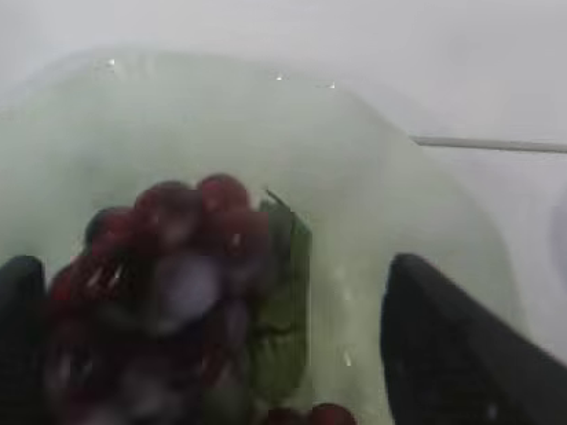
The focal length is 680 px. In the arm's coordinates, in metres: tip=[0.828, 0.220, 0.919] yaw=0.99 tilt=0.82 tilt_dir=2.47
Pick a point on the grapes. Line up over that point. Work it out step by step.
Grapes: pixel (175, 282)
Going straight down, the gripper lands at: (182, 357)
Gap right in the picture ≈ -0.004 m
Gap up in the picture ≈ 0.017 m
Picture right, in the arm's axes = (cos(yaw), sin(yaw)) = (cos(0.99), sin(0.99)) = (0.549, 0.836)
Picture up, in the arm's axes = (-sin(yaw), cos(yaw)) = (-0.836, 0.549)
Move = gap right * picture right + gap up * picture up = -0.004 * (0.549, 0.836) + 0.017 * (-0.836, 0.549) = (-0.016, 0.006) m
New position = tip + move = (0.828, 0.220) + (-0.016, 0.006) = (0.812, 0.226) m
Distance to move = sqrt((-0.016)^2 + 0.006^2) = 0.017 m
Already lined up (within 0.02 m)? 0.017 < 0.02, so yes
